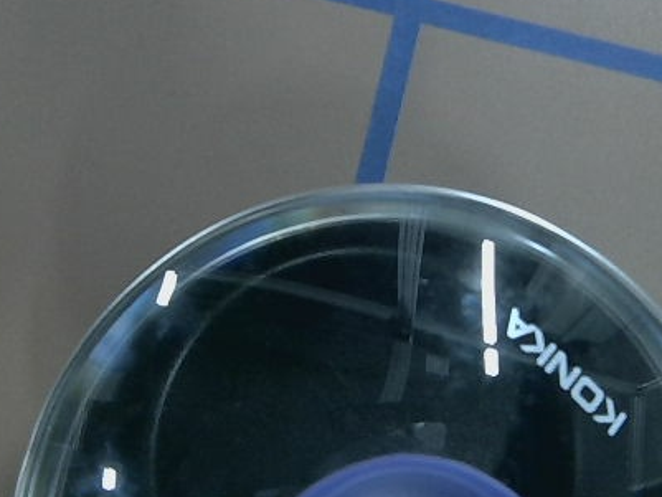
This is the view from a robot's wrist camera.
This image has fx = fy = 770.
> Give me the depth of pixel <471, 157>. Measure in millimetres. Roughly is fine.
278
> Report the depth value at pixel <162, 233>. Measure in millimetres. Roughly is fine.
278
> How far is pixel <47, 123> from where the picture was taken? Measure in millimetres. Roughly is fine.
280
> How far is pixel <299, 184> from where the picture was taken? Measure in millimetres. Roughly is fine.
278
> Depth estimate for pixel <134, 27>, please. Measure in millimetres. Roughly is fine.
281
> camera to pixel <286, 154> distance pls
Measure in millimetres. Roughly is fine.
279
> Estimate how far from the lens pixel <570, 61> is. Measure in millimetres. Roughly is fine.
280
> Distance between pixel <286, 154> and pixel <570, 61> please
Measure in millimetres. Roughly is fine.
111
